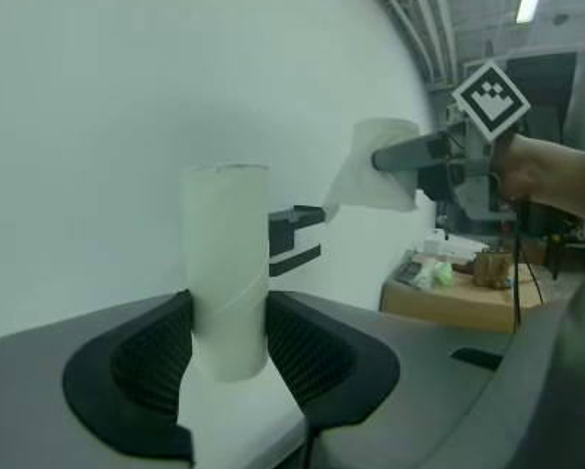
- How far is pixel <223, 353> from where the picture was taken?
- 10.3 cm
- How far is pixel <403, 73> from where the picture was taken?
- 153.3 cm
- How far is pixel <344, 26> from where the picture was taken?
- 65.2 cm
